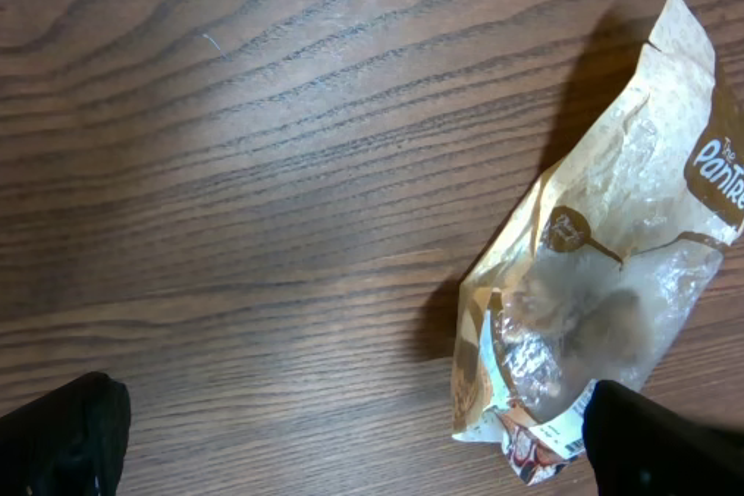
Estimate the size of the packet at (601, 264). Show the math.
True span ≈ 19.2 cm
Endpoints: (474, 441), (729, 89)
Apparent span = √((729 − 474)² + (441 − 89)²) = 435 px
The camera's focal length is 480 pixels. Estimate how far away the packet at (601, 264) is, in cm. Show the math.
Depth = focal length × true span ÷ apparent span = 480 × 19.2 ÷ 435 = 21.2 cm
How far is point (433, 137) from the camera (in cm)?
21.1
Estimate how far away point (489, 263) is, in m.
0.232
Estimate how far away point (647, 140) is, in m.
0.203
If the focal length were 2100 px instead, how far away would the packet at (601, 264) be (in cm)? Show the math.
Depth = focal length × true span ÷ apparent span = 2100 × 19.2 ÷ 435 = 92.7 cm
